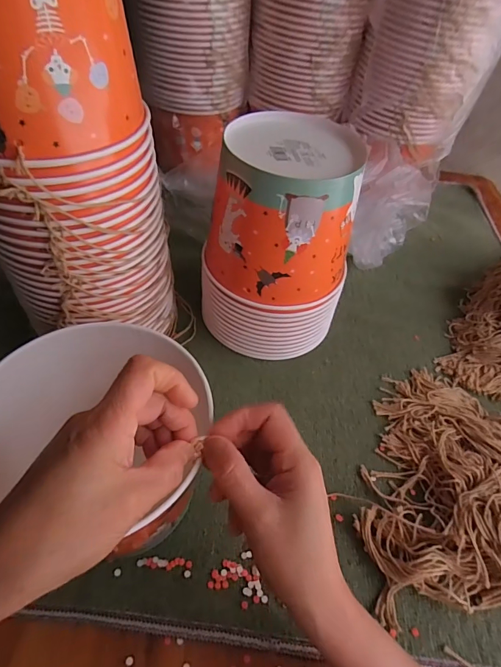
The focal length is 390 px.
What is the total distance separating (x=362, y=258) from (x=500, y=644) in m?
0.415

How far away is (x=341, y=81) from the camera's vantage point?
58.1 centimetres

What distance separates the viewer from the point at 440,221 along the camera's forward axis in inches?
27.14

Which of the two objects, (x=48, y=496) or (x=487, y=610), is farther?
(x=487, y=610)

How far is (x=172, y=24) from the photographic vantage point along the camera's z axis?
0.518 metres

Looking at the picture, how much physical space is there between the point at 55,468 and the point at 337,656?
0.186 metres

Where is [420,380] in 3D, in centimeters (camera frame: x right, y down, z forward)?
(20.1, 5.6, 46.2)

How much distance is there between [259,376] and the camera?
46.0cm

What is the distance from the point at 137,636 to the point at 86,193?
34.5cm

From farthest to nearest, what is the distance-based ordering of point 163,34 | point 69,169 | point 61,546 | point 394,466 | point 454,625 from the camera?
1. point 163,34
2. point 394,466
3. point 454,625
4. point 69,169
5. point 61,546

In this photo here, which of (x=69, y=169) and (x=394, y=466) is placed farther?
(x=394, y=466)

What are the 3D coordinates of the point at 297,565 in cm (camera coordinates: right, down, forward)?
(2.7, 13.1, 22.0)

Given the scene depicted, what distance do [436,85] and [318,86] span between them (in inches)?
6.33

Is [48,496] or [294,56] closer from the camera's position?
[48,496]

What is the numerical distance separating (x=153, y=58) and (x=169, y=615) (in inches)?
26.19

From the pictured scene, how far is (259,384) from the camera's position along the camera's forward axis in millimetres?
453

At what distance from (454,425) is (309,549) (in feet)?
0.871

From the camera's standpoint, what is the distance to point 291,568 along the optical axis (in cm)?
21.9

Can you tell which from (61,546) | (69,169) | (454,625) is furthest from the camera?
(454,625)

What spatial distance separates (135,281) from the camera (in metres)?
0.390

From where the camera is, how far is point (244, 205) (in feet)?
1.135

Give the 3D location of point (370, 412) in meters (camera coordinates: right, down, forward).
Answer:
(0.133, 0.088, 0.435)

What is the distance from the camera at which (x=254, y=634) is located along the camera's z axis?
306 mm
